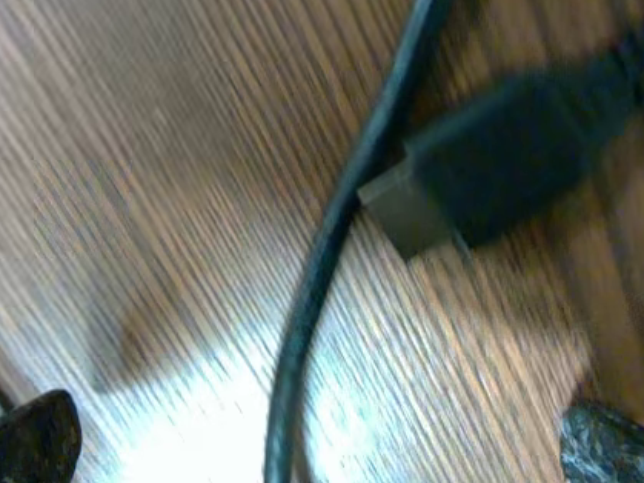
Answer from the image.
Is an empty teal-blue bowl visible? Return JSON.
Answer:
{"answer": false}
